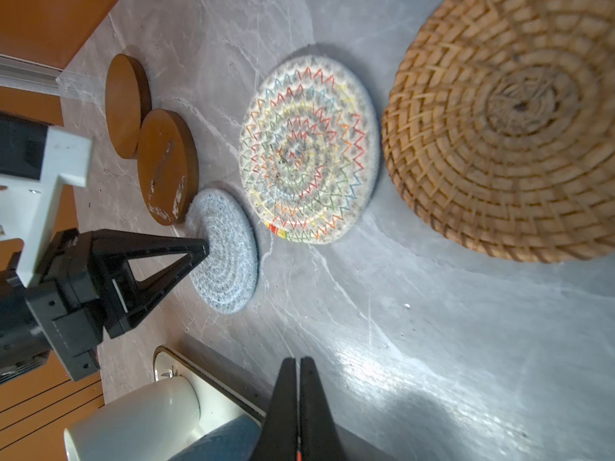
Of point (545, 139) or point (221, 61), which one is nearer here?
point (545, 139)

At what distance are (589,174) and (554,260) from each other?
0.098ft

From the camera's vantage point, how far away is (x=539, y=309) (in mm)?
108

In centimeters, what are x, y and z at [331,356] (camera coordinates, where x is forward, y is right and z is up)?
(17.6, 1.6, -7.9)

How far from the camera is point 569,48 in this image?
0.288 ft

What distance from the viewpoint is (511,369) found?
116 mm

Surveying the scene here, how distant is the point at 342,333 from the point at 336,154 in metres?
0.10

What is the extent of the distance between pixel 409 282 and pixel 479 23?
10.9cm

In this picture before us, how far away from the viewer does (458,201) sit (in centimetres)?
11.4

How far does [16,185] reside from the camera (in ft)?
0.47

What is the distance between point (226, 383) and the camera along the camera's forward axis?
0.26 metres

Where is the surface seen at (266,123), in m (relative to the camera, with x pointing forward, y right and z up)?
(0.172, -0.028, 0.068)

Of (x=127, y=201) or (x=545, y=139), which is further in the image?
(x=127, y=201)

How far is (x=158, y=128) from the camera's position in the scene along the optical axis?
0.826ft

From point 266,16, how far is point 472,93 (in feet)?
0.46

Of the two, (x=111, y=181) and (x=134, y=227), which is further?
(x=111, y=181)

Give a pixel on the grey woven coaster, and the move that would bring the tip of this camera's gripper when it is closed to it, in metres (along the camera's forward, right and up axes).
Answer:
(227, 276), offset (0.131, -0.067, 0.011)

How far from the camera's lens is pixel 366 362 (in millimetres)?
160
